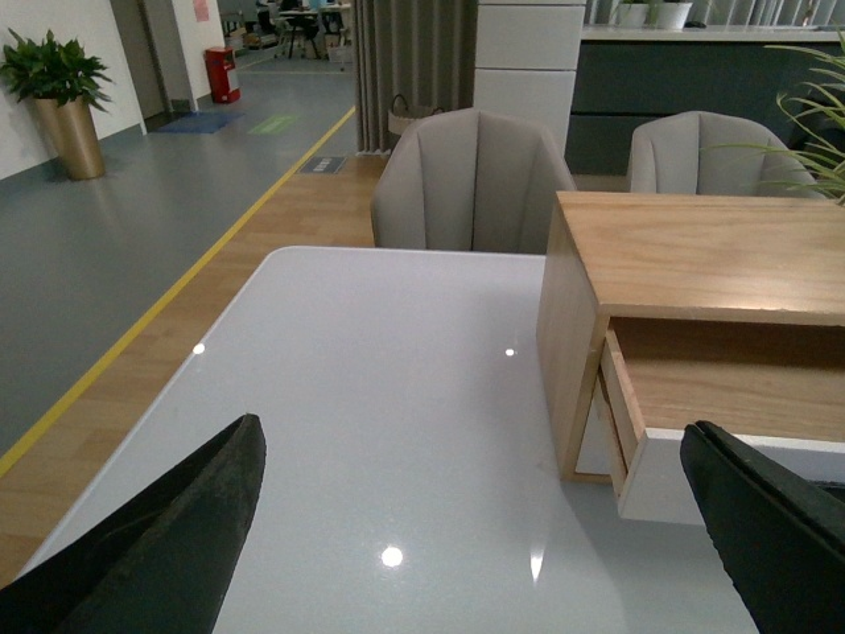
side shift to align with the drawer seen at (767, 382): 28.3 cm right
the drawer seen at (767, 382) ahead of fingertips along the tool axis: 27.8 cm
